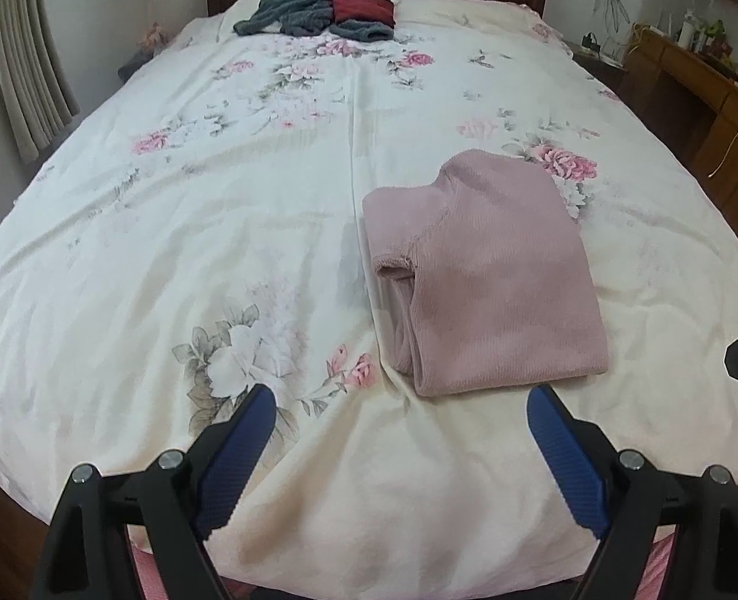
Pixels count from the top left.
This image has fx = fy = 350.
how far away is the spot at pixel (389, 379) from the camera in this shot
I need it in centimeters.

31.5 centimeters.

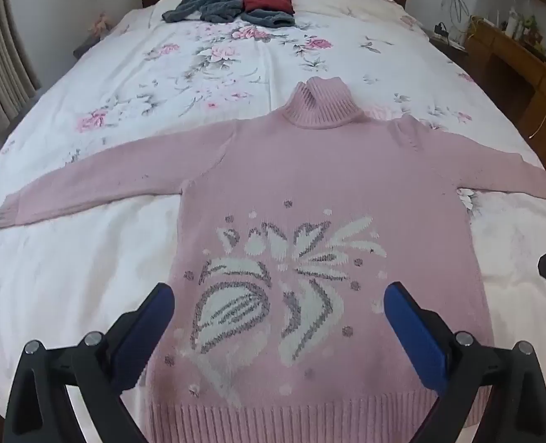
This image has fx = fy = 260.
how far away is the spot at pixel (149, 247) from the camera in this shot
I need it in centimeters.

32.1 centimeters.

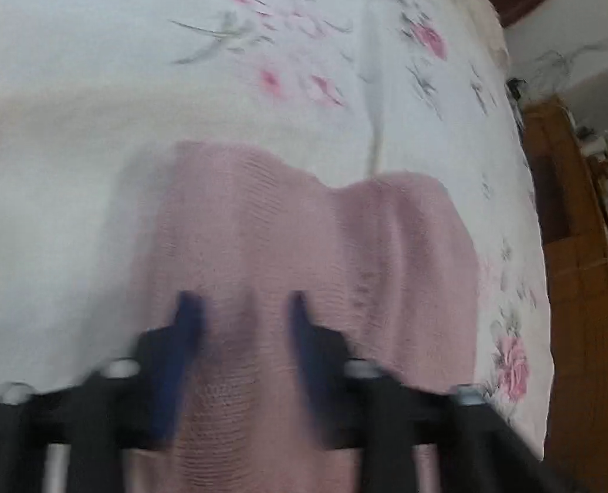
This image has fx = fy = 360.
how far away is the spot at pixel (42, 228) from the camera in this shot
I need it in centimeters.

11.2 centimeters.

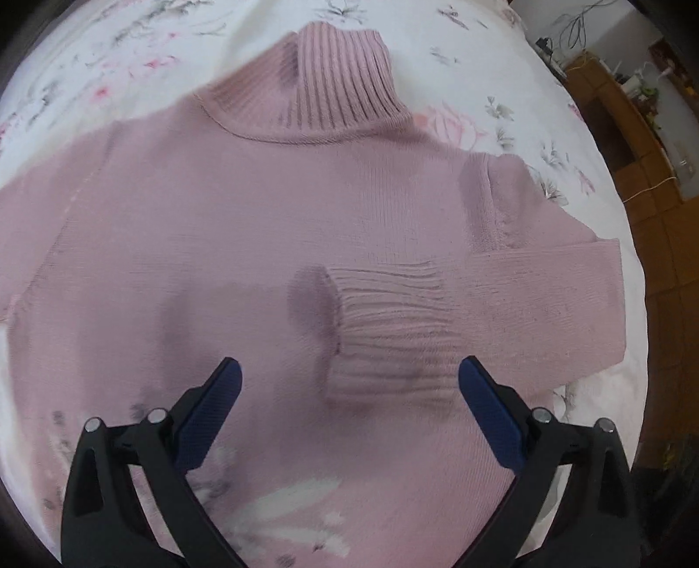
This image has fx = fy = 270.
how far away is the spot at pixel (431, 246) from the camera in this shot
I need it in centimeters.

16.6 centimeters.

